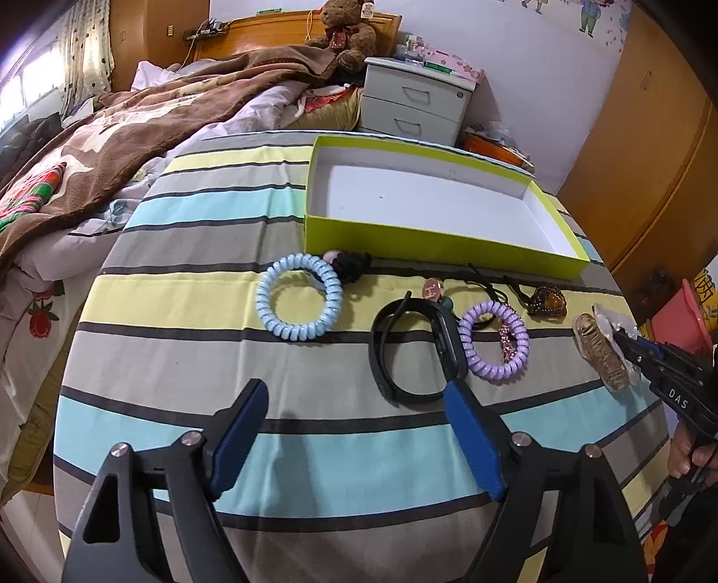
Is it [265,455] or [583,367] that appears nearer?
[265,455]

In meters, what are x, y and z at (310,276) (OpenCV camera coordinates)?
(-0.029, -0.021, 0.177)

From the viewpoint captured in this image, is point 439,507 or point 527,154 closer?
point 439,507

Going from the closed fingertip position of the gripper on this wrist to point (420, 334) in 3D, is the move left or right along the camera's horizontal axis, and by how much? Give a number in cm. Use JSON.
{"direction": "right", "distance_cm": 4.1}

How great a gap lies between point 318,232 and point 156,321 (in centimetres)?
12.4

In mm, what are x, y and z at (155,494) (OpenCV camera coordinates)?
(-105, 98, 91)

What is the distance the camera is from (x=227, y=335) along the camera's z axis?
15.1 cm

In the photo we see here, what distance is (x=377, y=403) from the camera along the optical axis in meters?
0.142

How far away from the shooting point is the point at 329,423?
0.133 m

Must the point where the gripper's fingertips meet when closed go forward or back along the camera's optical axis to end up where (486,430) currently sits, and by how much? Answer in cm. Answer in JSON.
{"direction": "back", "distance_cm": 5.3}

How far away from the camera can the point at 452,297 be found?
0.624 feet

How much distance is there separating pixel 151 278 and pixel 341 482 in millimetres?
187

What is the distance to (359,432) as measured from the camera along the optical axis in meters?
0.132

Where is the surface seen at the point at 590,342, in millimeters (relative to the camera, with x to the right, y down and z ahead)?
(197, 28, 168)

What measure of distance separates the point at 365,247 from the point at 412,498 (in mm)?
158

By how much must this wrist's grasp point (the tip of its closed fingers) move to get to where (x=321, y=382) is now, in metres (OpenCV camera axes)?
(-0.018, 0.005, 0.014)

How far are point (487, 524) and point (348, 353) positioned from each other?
0.434 feet

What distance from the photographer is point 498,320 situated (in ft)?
0.609

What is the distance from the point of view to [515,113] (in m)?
0.932

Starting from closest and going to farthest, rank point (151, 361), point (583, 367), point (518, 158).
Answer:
point (151, 361)
point (583, 367)
point (518, 158)

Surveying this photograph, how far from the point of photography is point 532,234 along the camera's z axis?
0.262 meters

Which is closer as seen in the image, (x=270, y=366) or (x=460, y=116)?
(x=270, y=366)

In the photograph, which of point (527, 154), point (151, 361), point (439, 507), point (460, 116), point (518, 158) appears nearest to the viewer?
point (439, 507)

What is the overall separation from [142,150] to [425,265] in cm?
57.9

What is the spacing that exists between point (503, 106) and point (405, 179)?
4.166 ft

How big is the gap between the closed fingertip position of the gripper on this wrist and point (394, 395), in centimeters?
2.8

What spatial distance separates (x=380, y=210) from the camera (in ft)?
0.757
